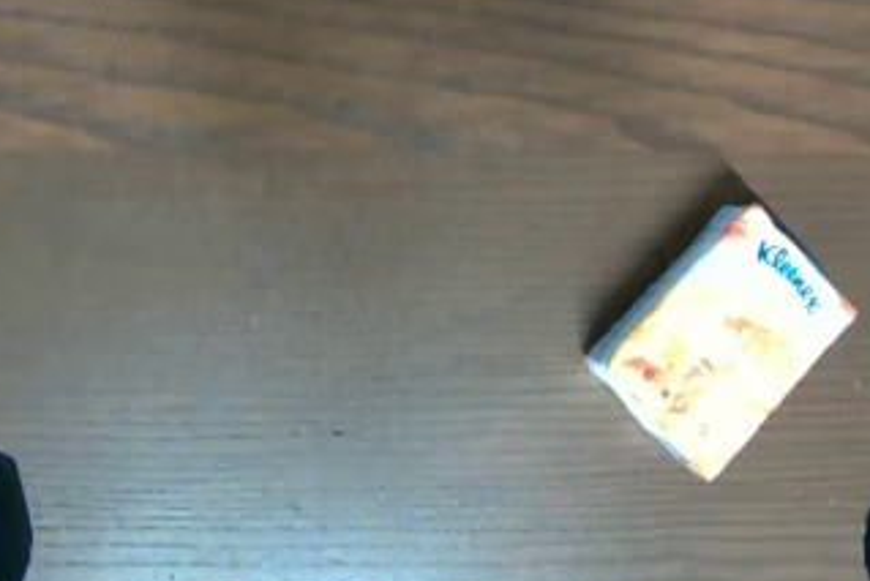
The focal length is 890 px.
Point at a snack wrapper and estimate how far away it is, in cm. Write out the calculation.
Position in the image: (743, 315)
Edge pixels: (642, 424), (802, 253)
Size in the image = √((802 - 642)² + (424 - 253)²) = 234 px
Physical size ≈ 7.6 cm
Depth = focal length · physical size / size in the image = 890 · 7.6 / 234 = 28.9 cm
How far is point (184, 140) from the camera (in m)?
0.288
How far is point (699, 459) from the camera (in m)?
0.283
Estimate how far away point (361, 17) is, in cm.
30.0
